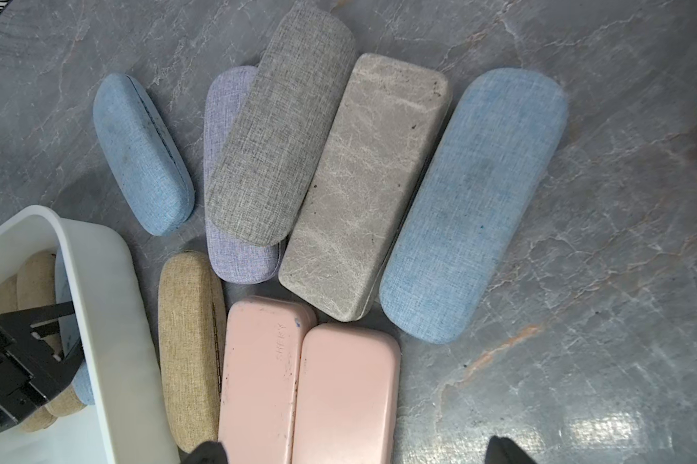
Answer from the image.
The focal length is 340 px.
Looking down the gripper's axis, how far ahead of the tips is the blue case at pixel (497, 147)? The blue case at pixel (497, 147) is 13.6 centimetres ahead.
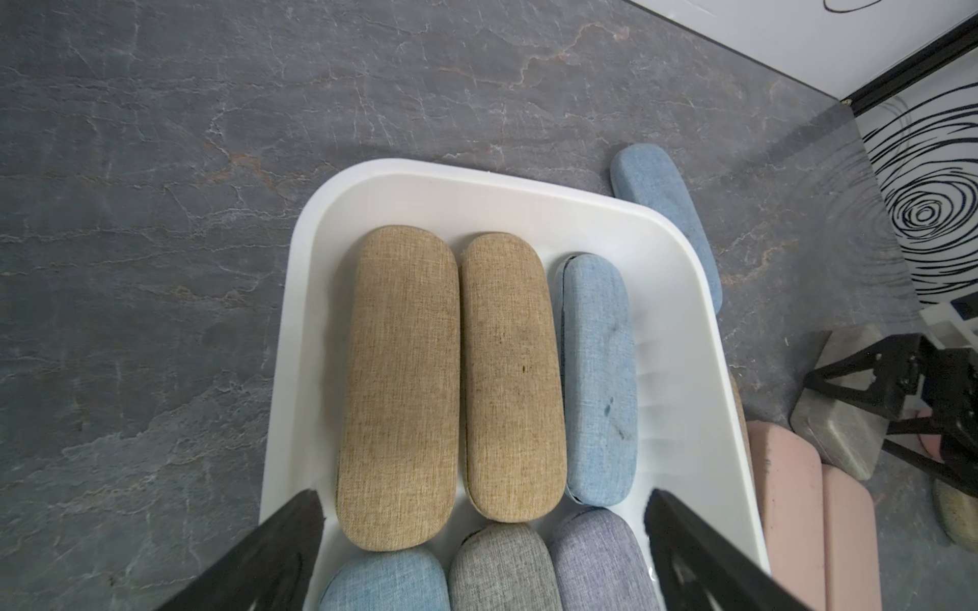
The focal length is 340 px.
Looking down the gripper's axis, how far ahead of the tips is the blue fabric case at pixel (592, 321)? The blue fabric case at pixel (592, 321) is 13.9 centimetres ahead.
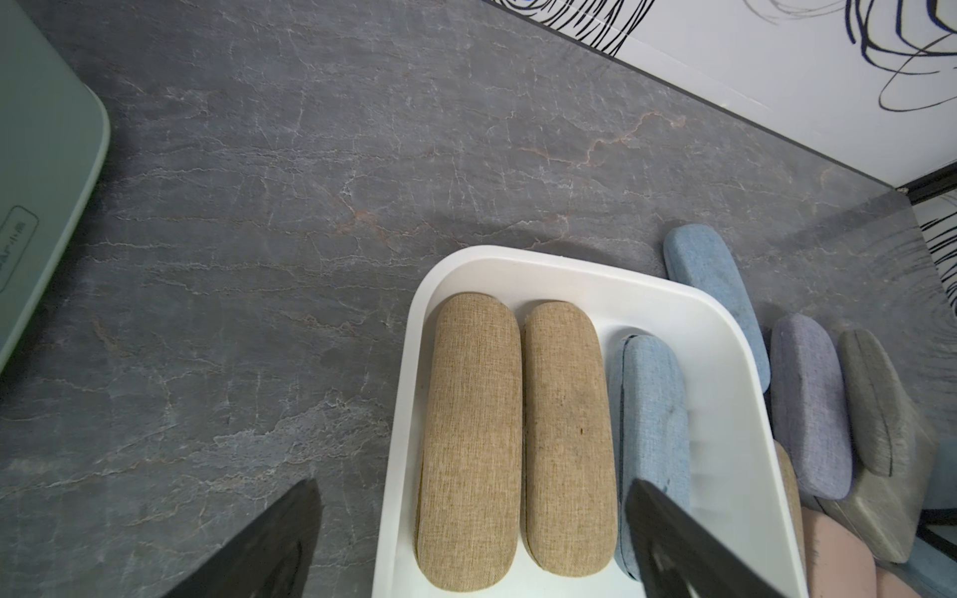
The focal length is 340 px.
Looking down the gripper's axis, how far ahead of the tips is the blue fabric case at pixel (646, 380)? The blue fabric case at pixel (646, 380) is 13.4 centimetres ahead.
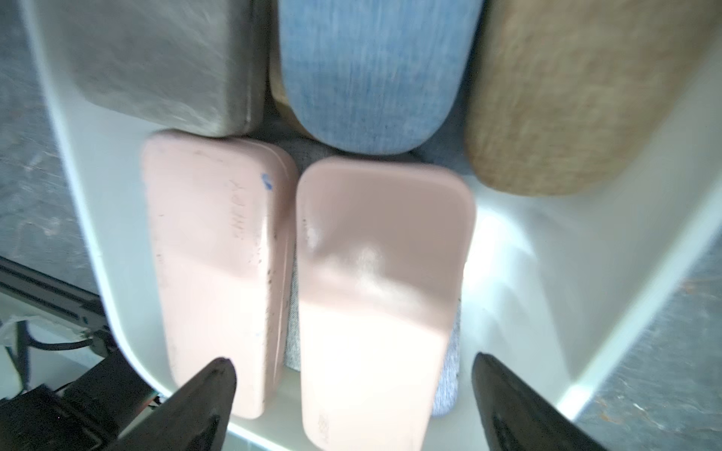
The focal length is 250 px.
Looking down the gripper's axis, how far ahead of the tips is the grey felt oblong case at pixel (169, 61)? The grey felt oblong case at pixel (169, 61) is 4.3 centimetres ahead.
